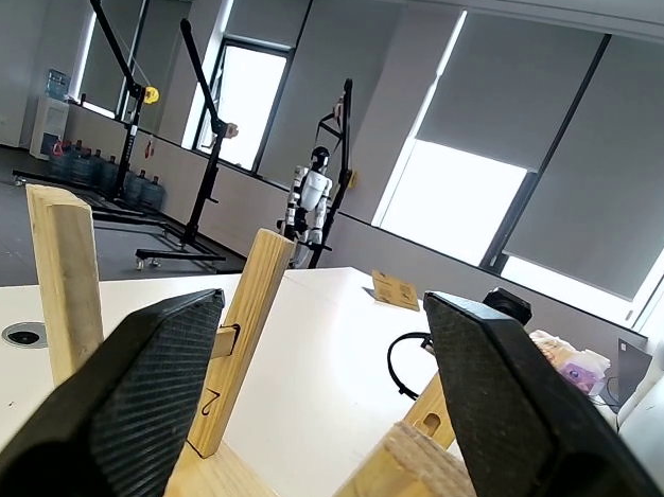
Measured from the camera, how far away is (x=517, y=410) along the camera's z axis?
0.05 metres

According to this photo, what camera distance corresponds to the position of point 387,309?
43.03 inches

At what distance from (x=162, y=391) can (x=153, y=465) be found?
0.01m

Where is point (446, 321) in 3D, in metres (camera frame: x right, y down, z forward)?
(0.030, 0.020, 0.084)

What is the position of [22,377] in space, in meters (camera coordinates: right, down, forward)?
(-0.321, 0.134, 0.322)

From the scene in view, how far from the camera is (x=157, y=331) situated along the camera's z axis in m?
0.07

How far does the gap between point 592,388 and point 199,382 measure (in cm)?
125.8

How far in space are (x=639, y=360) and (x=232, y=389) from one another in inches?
42.56

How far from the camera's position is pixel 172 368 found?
6.9 centimetres

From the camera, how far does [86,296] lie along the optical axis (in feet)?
0.43

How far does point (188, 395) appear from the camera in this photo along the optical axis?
0.08 m

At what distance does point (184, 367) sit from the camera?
7.5 centimetres

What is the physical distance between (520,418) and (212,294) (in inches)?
3.16

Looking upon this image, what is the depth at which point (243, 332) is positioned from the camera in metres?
0.20

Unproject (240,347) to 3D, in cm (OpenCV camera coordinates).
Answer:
(-5.9, 6.3, 20.2)

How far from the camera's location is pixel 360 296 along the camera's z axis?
3.700 ft
